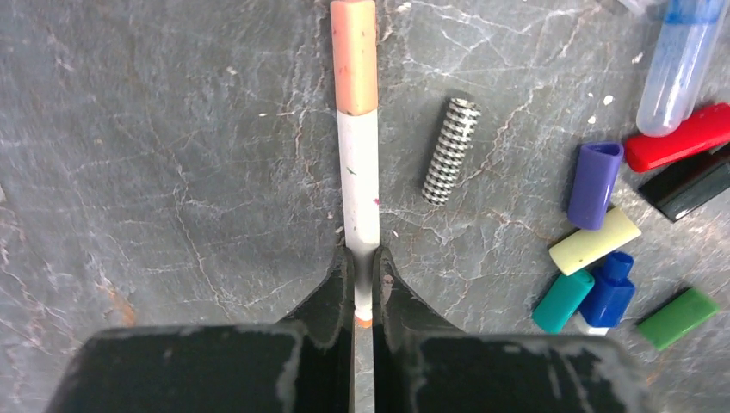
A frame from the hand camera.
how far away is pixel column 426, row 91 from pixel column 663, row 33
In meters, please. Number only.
0.068
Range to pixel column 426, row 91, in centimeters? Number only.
11.8
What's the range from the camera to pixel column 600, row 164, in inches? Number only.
4.8
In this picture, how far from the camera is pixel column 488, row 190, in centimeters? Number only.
13.7
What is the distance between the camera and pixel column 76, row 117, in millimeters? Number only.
121
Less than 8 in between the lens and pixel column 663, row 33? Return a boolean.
true
